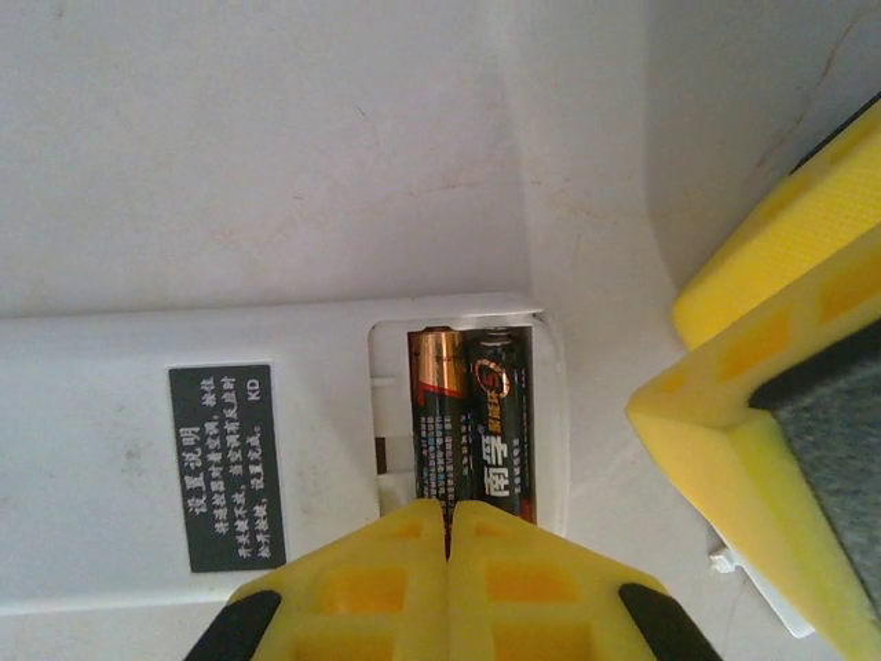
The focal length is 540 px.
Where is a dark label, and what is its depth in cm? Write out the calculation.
Pixel: (229, 466)
Edges: (219, 366), (236, 570)
Apparent size = sqrt((236 - 219)**2 + (570 - 366)**2) = 205 px
Real size ~ 3.7 cm
Depth = focal length * real size / apparent size = 540 * 3.7 / 205 = 9.7 cm
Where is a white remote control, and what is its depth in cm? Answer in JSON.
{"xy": [124, 415], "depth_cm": 9.1}
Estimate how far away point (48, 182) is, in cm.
10.4
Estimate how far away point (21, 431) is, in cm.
9.1
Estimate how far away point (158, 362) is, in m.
0.09
